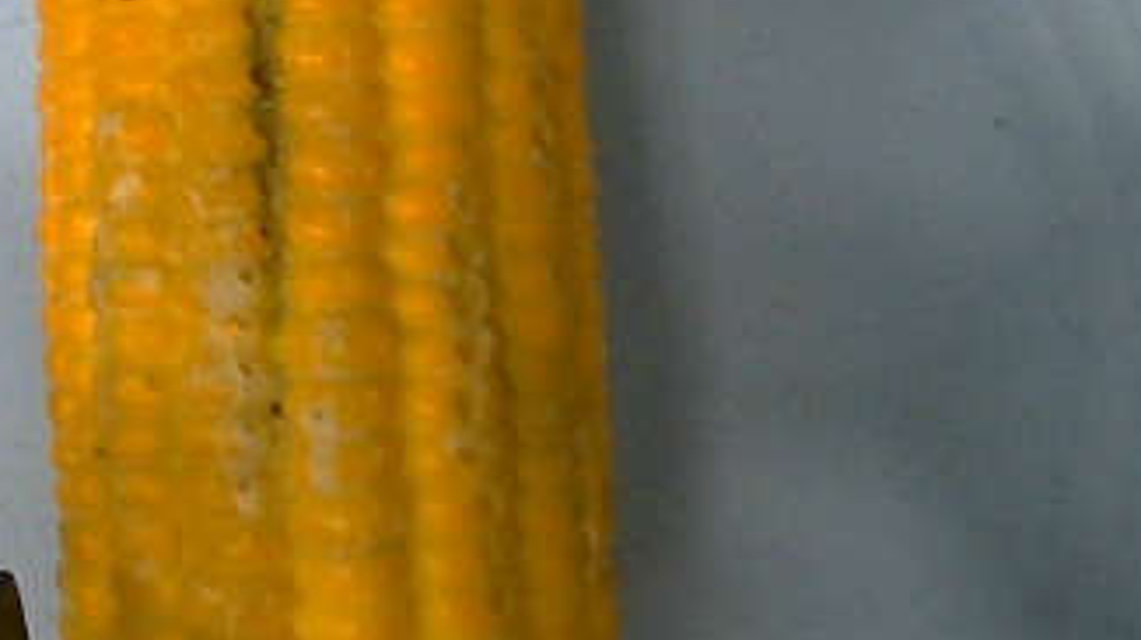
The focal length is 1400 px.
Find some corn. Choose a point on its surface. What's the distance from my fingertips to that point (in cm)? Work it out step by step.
Where the fingertips would meet: pixel (573, 610), depth: about 10.0 cm
Corn: pixel (334, 421), depth: about 9.8 cm
Forward = object depth - fingertip depth = 9.8 - 10.0 = -0.2 cm
Right of the fingertips: about -1.7 cm
Down from the fingertips: about -1.4 cm
Distance = sqrt(forward^2 + right^2 + down^2) = sqrt((-0.2)^2 + (-1.7)^2 + (-1.4)^2) = 2.2 cm
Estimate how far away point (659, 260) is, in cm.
14.7
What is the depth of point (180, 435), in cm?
10.0
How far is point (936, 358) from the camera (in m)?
0.147
